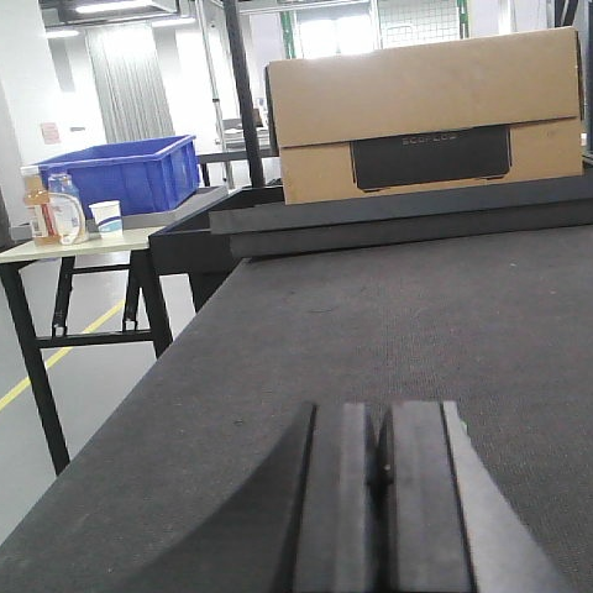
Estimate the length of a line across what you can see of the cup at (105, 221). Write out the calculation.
True size ≈ 8.2 cm
Endpoints: (103, 201), (108, 238)
Size in the image = sqrt((108 - 103)^2 + (238 - 201)^2) = 37 px
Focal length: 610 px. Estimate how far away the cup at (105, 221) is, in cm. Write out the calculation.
Distance = focal length * true size / size in the image = 610 * 8.2 / 37 = 135.2 cm
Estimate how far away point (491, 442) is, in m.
0.412
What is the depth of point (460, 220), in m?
0.923
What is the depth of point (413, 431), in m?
0.099
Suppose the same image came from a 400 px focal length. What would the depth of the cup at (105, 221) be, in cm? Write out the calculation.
Distance = focal length * true size / size in the image = 400 * 8.2 / 37 = 88.6 cm
